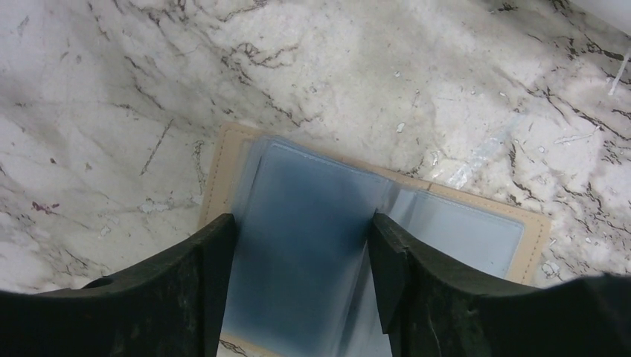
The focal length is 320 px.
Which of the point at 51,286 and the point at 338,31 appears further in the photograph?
the point at 51,286

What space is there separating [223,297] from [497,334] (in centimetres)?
10.0

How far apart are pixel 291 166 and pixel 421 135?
0.061 metres

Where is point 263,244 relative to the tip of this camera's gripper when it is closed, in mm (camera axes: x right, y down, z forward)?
(-17, 10, -5)

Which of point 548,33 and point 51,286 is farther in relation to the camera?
point 51,286

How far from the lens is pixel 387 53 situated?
0.470 ft

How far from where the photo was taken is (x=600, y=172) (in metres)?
0.145

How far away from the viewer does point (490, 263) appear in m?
0.154

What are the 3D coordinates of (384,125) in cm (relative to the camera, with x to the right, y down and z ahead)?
(3.0, -2.5, 14.8)

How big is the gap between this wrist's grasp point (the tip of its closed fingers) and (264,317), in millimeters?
49

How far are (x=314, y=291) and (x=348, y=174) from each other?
56mm

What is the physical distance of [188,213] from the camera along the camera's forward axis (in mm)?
159

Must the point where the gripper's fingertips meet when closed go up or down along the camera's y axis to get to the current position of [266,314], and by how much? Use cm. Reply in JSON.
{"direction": "down", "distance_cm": 4.4}

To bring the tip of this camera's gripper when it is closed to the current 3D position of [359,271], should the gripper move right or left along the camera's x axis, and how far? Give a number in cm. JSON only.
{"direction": "right", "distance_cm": 2.6}

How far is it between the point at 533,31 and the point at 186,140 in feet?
0.537

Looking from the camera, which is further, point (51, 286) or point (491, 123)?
point (51, 286)

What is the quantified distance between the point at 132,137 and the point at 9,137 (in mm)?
63

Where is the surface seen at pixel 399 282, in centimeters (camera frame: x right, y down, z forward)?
(2.5, 3.2, 10.0)

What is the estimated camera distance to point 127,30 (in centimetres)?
14.8

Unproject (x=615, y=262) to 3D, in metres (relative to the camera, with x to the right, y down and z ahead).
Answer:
(0.141, 0.039, 0.151)

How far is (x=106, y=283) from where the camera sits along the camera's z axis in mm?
73

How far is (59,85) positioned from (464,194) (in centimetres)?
20.0

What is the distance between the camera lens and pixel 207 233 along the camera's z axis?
11.5 centimetres

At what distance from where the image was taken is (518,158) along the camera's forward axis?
5.77 inches

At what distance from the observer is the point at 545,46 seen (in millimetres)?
139
